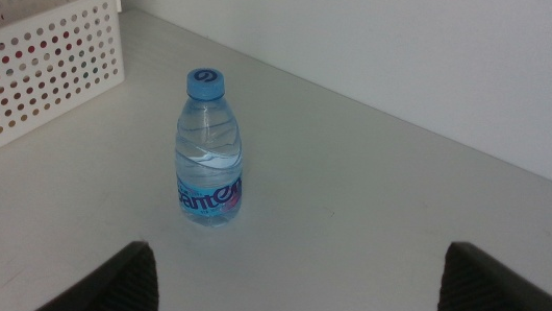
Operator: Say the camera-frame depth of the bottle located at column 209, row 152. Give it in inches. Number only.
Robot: 16.3
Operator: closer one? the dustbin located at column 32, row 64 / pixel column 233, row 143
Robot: pixel column 233, row 143
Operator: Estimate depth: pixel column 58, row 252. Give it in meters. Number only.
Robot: 0.453
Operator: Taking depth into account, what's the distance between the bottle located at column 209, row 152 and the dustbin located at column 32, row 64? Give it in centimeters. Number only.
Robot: 26.6
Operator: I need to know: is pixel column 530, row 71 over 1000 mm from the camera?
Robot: no
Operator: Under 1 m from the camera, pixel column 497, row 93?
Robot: yes
